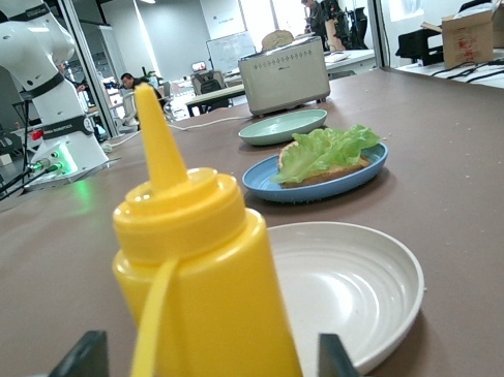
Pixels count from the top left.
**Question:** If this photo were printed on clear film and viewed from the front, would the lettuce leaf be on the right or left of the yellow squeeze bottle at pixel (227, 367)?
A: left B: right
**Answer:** B

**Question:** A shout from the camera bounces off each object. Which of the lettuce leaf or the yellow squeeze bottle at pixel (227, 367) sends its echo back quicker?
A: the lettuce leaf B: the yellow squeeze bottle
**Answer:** B

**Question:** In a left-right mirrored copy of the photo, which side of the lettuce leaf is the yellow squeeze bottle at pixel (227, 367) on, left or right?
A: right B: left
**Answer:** A

